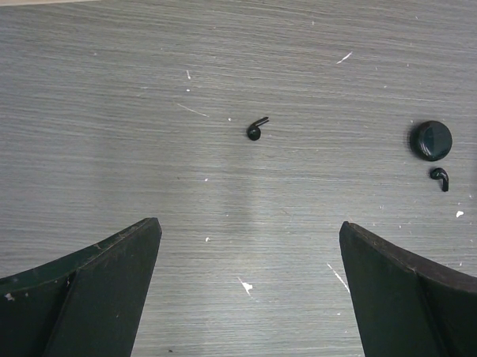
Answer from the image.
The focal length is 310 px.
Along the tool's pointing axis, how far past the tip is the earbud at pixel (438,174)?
17.1 cm more.
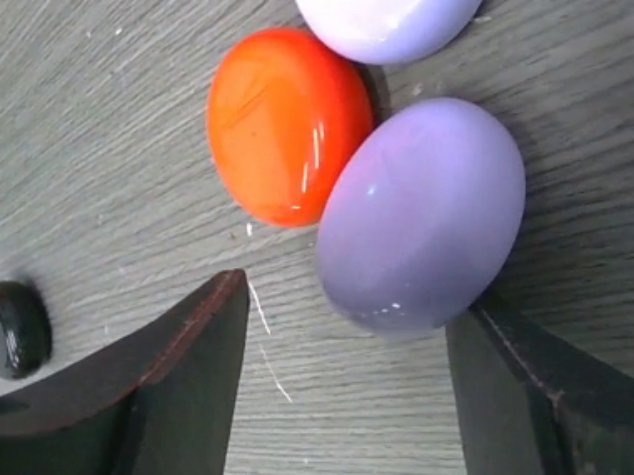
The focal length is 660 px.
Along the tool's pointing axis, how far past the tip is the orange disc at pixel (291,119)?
2.8 cm more.
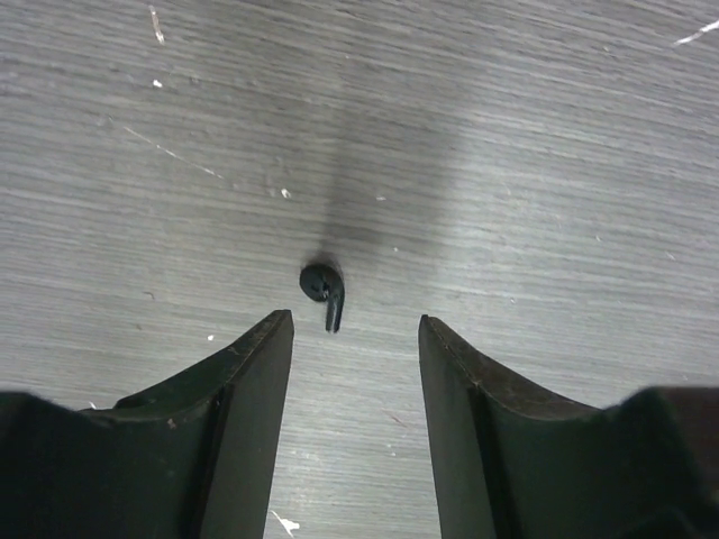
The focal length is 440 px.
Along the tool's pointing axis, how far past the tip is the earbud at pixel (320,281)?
2.5 cm more.
